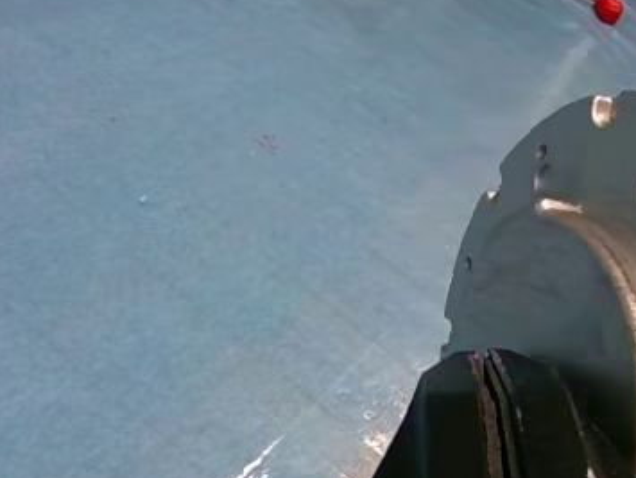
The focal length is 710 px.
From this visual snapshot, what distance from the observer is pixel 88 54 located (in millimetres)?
248

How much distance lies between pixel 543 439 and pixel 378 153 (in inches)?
8.26

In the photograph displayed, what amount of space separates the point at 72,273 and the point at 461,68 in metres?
0.246

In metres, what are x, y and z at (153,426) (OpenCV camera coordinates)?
(-0.036, 0.042, 0.161)

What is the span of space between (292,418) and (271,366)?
16 mm

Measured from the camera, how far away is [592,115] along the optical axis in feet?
0.336

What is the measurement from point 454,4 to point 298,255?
0.275 meters

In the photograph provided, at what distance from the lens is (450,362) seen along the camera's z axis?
89 mm

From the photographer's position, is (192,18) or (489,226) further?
(192,18)

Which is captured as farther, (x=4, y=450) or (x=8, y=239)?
(x=8, y=239)

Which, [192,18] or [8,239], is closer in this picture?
[8,239]

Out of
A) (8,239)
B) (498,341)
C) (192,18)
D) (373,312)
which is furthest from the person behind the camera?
(192,18)

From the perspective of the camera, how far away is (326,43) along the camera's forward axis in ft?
1.051

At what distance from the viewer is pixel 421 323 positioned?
0.215 metres

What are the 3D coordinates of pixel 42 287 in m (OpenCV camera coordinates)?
(-0.065, 0.012, 0.177)

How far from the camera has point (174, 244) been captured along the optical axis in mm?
202

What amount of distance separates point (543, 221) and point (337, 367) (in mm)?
101

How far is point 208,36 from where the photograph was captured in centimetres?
28.6

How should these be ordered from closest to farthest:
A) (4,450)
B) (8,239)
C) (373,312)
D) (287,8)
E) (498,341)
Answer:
(498,341), (4,450), (8,239), (373,312), (287,8)

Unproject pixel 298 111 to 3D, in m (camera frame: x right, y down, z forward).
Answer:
(-0.006, -0.048, 0.271)

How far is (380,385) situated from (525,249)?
0.094m

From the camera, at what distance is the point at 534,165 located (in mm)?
113

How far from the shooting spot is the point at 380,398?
0.619ft
